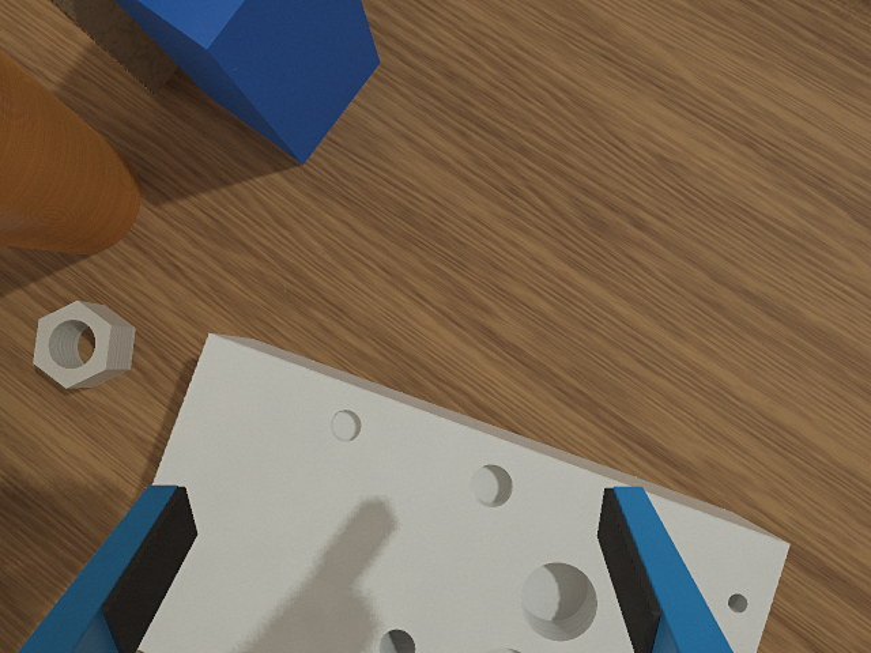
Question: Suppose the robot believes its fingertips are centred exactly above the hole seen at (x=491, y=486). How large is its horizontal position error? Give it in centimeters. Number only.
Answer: 2.5

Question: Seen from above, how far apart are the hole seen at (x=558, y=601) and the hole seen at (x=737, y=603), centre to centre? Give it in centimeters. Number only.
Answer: 5.8

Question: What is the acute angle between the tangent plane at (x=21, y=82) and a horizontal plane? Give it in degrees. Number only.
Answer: 82

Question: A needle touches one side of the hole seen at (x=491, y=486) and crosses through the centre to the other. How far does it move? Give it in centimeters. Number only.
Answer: 1.5

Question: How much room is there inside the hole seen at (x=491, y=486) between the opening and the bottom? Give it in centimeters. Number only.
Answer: 0.7

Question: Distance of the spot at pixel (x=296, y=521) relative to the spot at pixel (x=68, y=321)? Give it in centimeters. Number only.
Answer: 13.4

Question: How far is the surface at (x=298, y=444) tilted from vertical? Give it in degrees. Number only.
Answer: 90

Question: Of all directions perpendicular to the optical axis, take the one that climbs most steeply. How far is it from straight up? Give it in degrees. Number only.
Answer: 84

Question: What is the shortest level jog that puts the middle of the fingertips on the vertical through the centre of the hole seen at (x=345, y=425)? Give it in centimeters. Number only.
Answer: 3.1

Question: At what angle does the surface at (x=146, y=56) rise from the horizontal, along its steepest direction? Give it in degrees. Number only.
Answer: 77

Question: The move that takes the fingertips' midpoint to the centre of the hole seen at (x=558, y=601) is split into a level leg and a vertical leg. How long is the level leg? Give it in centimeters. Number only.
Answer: 6.7

